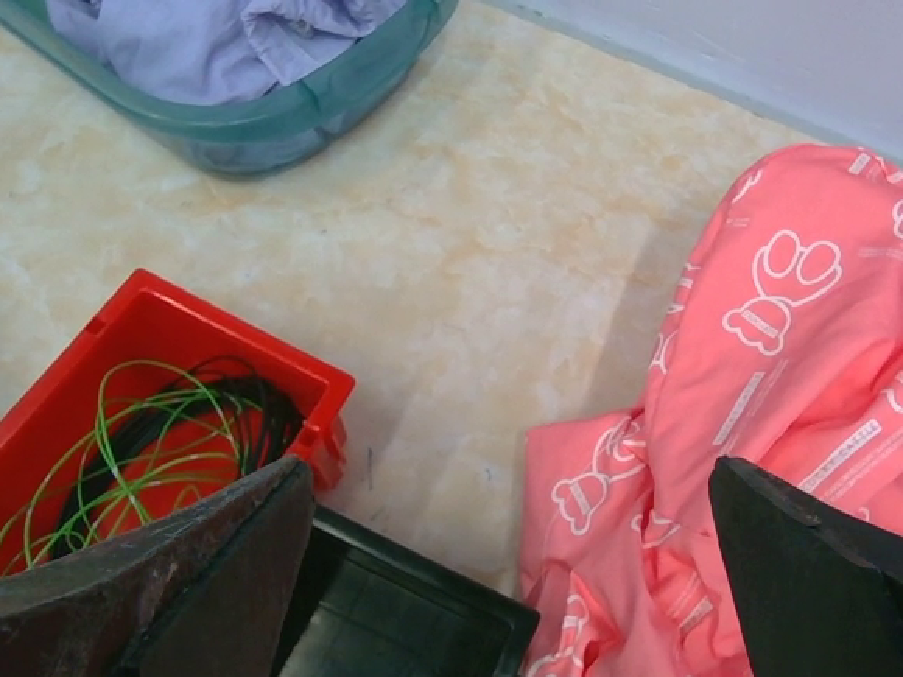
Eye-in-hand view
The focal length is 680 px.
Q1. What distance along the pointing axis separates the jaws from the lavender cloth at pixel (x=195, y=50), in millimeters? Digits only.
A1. 330

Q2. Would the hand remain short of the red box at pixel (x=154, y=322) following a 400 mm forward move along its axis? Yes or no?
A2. no

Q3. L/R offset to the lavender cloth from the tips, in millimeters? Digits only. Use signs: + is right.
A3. -198

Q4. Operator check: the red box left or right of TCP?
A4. left

